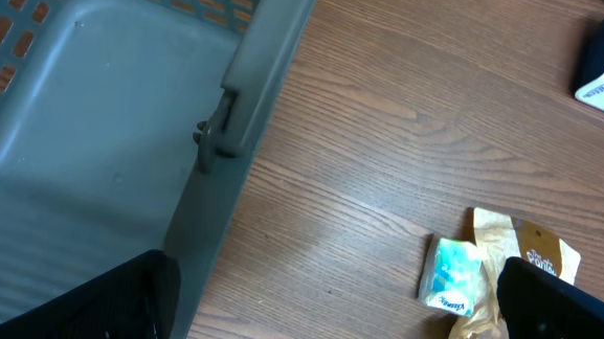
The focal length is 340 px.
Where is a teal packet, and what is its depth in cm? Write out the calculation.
Pixel: (451, 271)
Edge pixels: (444, 309), (459, 242)
Size in the image = sqrt((459 - 444)^2 + (309 - 242)^2) = 69 px
Actual size ≈ 7.1 cm
Distance = focal length * actual size / size in the image = 340 * 7.1 / 69 = 35.0 cm
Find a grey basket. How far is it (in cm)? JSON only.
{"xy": [128, 35], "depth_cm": 34.8}
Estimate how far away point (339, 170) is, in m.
0.385
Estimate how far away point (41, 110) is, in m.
0.326
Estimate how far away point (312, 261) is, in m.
0.369
